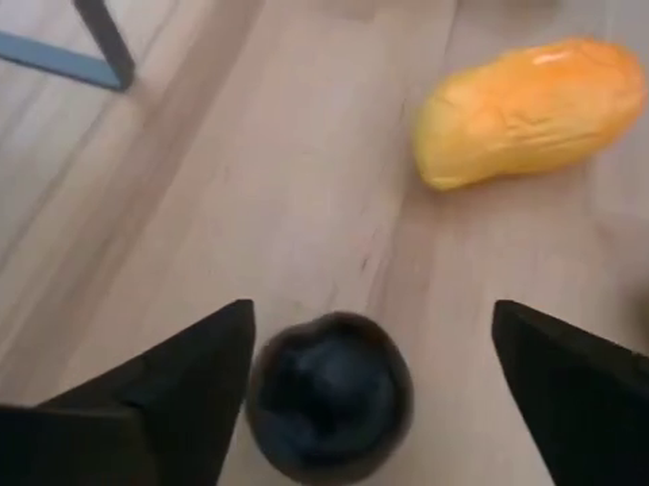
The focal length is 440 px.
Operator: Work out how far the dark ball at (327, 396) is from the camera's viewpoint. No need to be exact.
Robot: 0.13 metres.
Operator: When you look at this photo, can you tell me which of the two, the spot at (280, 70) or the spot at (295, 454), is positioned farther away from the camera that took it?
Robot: The spot at (280, 70).
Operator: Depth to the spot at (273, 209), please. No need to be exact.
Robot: 0.21 metres.
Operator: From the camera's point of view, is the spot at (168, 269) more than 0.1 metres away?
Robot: Yep.
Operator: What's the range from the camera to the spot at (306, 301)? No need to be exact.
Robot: 0.19 metres.
